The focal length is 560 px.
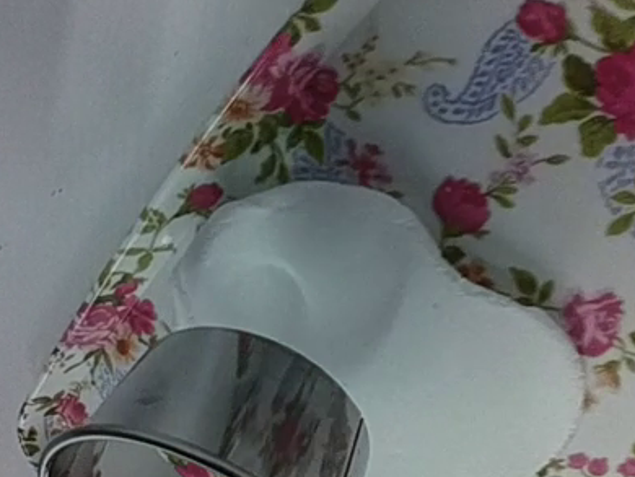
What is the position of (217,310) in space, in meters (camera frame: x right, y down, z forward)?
(-0.029, 0.021, 0.161)

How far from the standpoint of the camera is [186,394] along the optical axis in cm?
9.2

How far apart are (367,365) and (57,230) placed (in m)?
0.13

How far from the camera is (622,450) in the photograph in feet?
0.48

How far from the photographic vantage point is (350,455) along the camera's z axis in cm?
10.2

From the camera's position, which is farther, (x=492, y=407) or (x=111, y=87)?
(x=111, y=87)

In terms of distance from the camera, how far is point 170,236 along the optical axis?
0.17 metres

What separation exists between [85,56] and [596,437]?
20.8 cm

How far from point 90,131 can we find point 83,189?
2.1cm

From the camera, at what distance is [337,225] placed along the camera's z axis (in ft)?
0.49

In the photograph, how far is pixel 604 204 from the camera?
13.5cm

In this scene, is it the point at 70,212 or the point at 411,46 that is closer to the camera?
the point at 411,46

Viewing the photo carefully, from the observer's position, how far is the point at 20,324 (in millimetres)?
216

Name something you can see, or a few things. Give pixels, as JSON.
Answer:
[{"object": "shiny metal ring", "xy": [210, 463]}]

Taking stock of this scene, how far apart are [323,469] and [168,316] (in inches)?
4.25

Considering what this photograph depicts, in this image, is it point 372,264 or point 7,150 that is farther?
point 7,150

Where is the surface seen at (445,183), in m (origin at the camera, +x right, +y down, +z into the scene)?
(0.034, -0.015, 0.147)

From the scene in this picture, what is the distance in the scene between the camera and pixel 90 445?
0.336 ft
